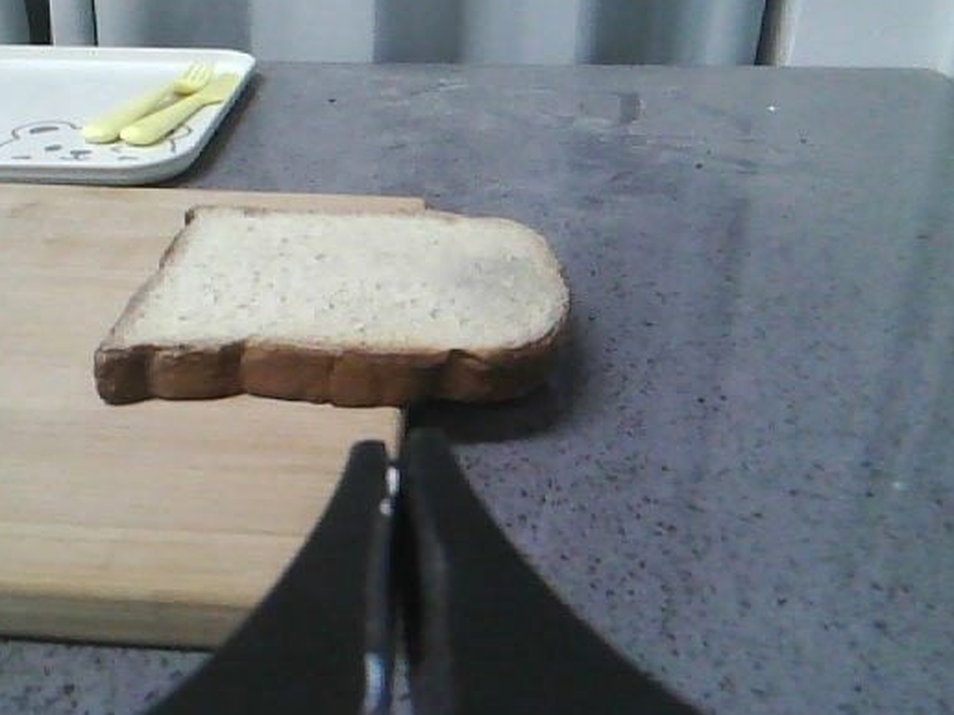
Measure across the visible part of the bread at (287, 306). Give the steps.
True span ≈ 13.3 cm
Edge pixels: (128, 305), (567, 308)
Span in the image = √((567 - 128)² + (308 - 305)²) = 439 px
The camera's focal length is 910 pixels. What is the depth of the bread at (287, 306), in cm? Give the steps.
Depth = focal length · true span / span in the image = 910 · 13.3 / 439 = 27.6 cm
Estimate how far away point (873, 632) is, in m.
0.21
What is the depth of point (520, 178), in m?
0.48
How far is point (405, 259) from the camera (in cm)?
30.8
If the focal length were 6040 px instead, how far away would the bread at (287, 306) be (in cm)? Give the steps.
Depth = focal length · true span / span in the image = 6040 · 13.3 / 439 = 183.0 cm
